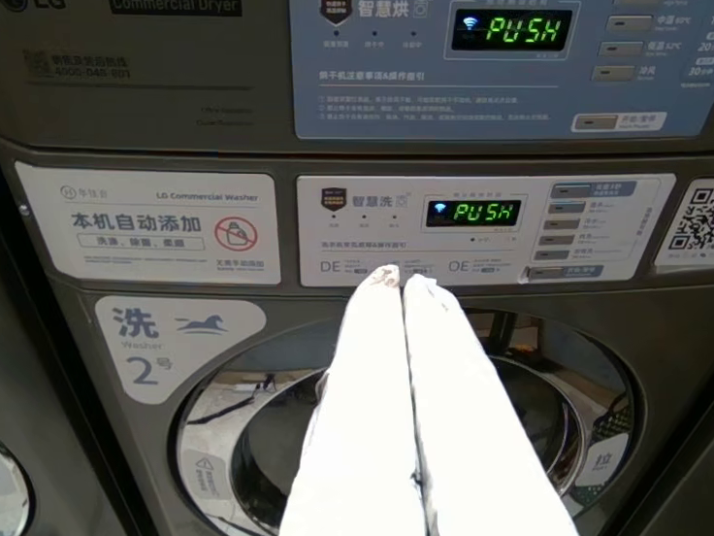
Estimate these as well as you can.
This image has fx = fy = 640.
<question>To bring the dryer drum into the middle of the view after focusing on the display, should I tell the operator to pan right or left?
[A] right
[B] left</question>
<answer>[B]</answer>
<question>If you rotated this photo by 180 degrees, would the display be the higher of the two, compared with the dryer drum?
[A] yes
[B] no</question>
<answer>[B]</answer>
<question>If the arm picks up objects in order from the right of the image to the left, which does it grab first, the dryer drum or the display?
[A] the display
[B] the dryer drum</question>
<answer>[A]</answer>
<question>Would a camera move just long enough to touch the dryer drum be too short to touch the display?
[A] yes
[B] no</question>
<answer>[B]</answer>
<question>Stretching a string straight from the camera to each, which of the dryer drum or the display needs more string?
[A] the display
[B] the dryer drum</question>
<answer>[B]</answer>
